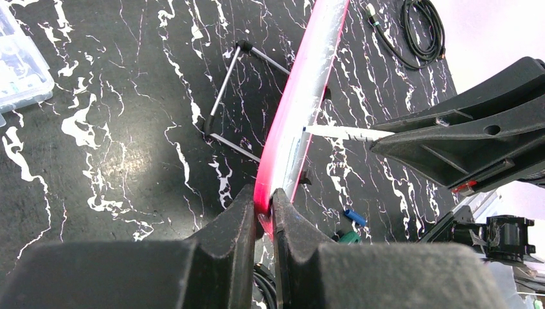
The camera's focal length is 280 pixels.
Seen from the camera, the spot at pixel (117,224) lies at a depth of 28 cm.
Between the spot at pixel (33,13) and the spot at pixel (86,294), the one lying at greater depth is the spot at pixel (33,13).
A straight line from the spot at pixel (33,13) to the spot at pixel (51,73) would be 6 cm long.
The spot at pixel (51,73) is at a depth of 27 cm.
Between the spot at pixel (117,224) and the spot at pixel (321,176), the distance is 29 cm.
